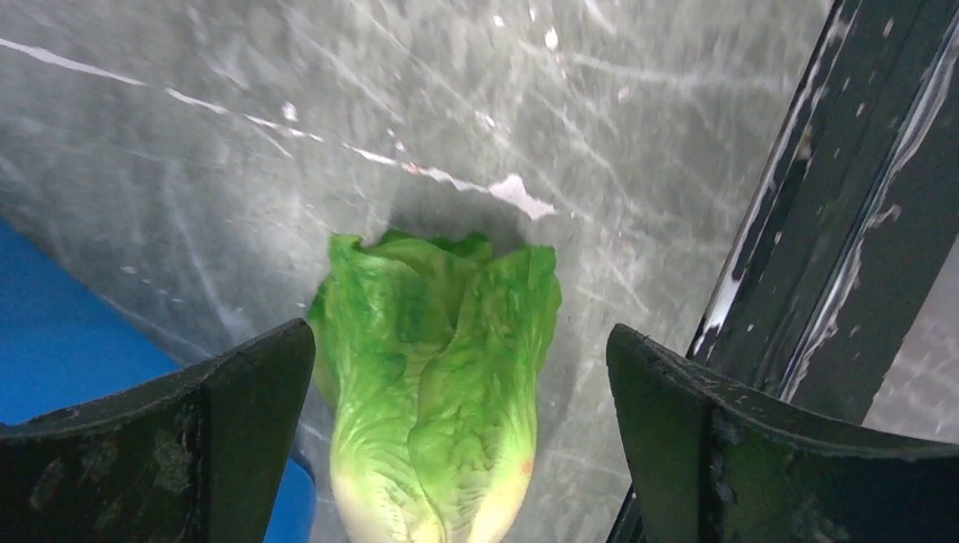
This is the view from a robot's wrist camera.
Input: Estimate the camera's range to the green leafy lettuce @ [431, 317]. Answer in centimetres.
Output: 18.1 cm
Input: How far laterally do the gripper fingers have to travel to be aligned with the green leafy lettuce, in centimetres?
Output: left 1.1 cm
